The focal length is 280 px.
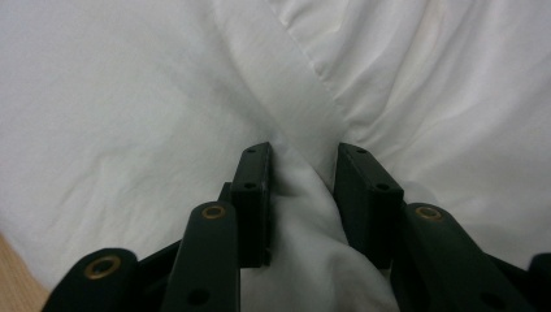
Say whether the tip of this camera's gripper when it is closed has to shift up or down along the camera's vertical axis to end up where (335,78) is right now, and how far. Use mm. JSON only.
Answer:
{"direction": "up", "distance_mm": 46}

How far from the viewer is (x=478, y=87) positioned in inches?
5.05

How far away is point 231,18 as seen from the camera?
0.515ft

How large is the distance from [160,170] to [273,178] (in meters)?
0.06

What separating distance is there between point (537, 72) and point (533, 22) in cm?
3.0

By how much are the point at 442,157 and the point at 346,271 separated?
0.07 metres

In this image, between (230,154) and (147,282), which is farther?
(230,154)

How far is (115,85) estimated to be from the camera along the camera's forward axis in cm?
17.0

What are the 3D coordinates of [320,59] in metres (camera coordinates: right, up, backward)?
(0.024, 0.050, -0.147)

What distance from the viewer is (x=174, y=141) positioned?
0.15 m

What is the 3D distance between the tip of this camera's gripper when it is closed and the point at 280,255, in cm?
3.4

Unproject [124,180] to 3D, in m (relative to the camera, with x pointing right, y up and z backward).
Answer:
(-0.080, -0.013, -0.148)

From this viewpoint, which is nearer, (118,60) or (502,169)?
(502,169)

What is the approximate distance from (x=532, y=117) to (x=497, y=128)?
0.01 meters

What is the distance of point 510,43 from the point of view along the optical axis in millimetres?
133

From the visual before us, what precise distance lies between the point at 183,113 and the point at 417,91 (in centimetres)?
11.9

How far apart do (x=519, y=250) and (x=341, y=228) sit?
0.231 feet

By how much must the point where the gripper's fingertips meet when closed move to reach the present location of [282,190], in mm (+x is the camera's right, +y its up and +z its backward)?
(-6, -8, -6)

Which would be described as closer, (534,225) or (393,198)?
(393,198)

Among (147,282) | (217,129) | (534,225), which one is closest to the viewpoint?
(147,282)

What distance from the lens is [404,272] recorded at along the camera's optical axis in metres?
0.07

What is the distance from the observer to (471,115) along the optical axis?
0.402 ft

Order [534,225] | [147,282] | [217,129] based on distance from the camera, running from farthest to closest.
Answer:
[217,129]
[534,225]
[147,282]

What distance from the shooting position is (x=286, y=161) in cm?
12.5

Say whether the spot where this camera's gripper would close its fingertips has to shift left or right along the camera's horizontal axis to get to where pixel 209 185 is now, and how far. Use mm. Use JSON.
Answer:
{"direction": "left", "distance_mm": 41}

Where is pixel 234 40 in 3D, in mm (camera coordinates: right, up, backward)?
(-22, 63, -154)

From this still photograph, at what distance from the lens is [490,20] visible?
0.14 metres
